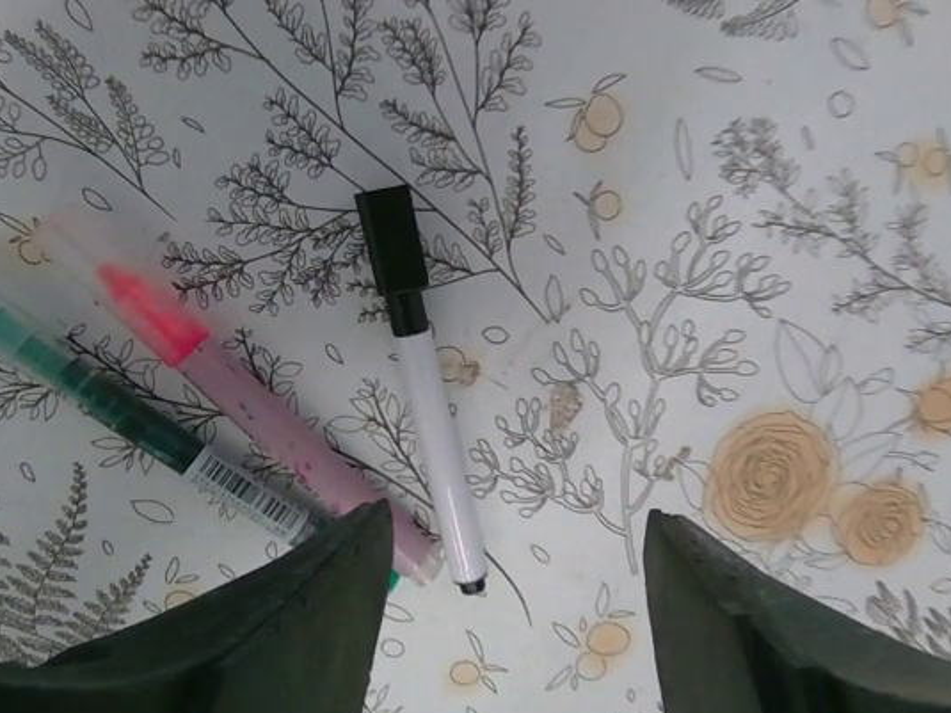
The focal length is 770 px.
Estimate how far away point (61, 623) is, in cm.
19.4
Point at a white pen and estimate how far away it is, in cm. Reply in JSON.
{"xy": [425, 400], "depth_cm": 18.6}
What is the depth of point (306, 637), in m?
0.099
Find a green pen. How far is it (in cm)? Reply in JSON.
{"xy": [112, 395], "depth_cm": 17.3}
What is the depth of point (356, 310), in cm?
18.3
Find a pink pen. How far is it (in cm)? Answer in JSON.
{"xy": [235, 392], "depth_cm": 17.4}
